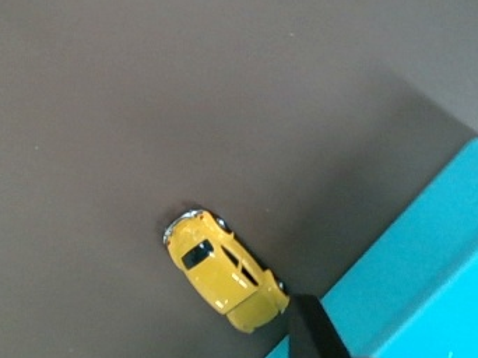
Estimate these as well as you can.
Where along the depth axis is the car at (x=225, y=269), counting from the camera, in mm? 388 millimeters
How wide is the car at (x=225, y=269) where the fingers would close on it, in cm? 4.9 centimeters
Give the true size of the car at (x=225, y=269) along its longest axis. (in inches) 4.3 inches
